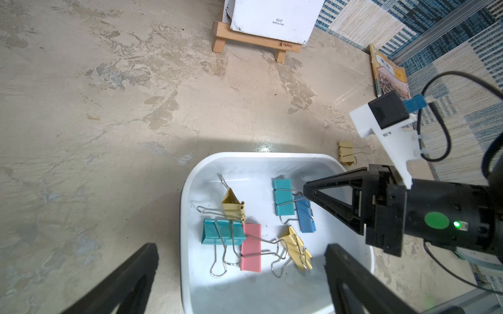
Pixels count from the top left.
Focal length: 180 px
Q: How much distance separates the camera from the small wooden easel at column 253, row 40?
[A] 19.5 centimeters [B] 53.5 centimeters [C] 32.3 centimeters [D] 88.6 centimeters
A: C
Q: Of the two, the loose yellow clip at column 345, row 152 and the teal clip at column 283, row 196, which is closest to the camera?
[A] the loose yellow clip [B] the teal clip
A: B
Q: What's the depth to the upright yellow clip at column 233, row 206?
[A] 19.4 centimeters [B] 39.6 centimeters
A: A
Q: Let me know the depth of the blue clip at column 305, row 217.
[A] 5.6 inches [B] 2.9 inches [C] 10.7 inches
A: C
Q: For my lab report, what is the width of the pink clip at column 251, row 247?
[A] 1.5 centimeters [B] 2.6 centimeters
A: B
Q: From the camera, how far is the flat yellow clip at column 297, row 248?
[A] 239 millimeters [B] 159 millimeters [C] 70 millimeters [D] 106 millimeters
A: A
